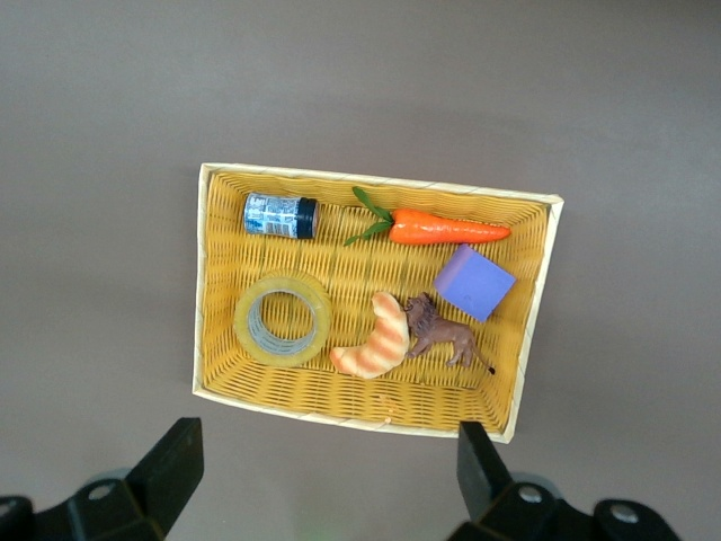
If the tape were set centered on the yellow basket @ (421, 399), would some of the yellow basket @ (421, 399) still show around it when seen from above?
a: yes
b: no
a
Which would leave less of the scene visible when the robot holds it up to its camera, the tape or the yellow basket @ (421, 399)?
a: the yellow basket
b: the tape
a
